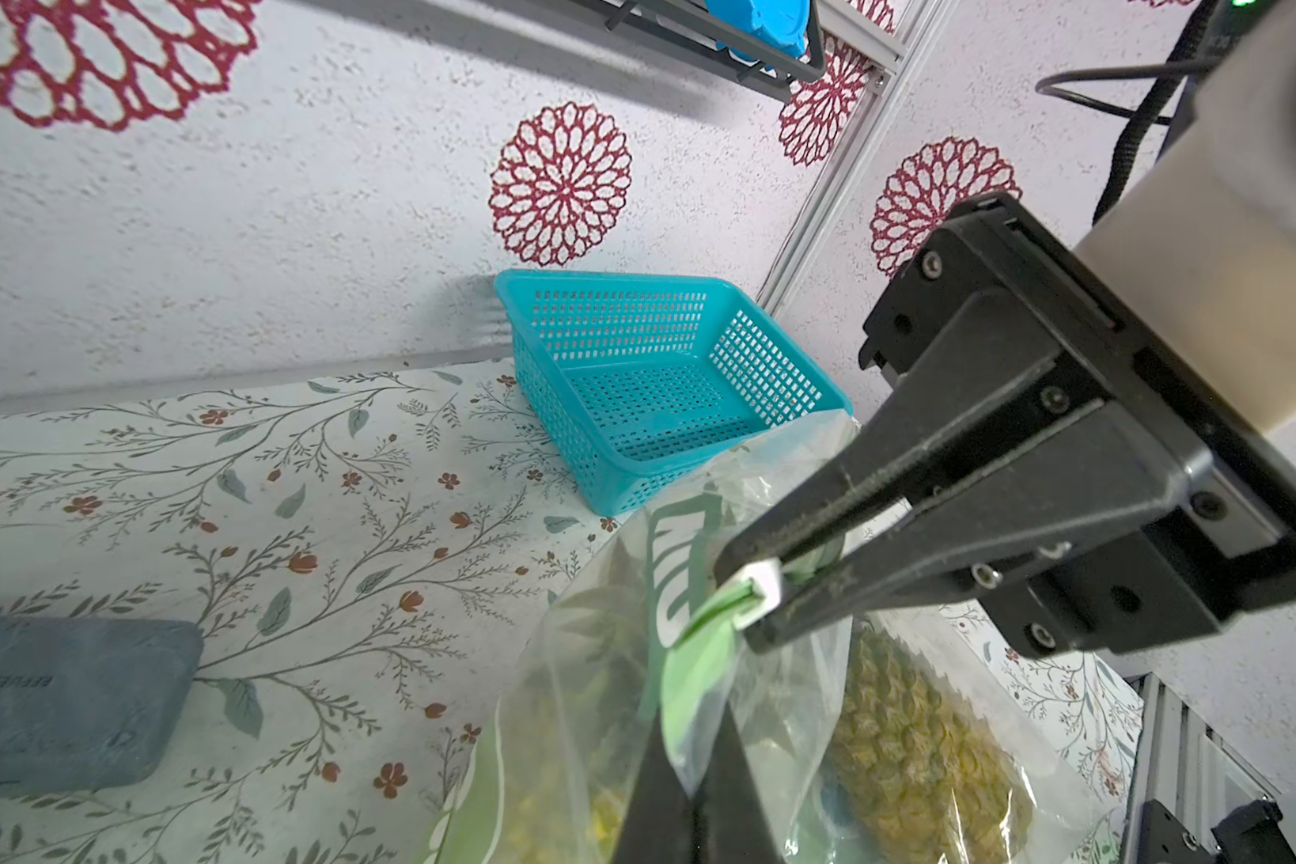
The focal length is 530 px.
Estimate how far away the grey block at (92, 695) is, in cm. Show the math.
Physical size ≈ 7.6 cm
Edges: (92, 619), (92, 788)
Size in pixels = 788 - 619 = 169 px
Depth = focal length * physical size / size in pixels = 530 * 7.6 / 169 = 23.8 cm
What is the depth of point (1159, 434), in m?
0.087
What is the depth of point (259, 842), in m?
0.262
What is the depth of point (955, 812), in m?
0.312
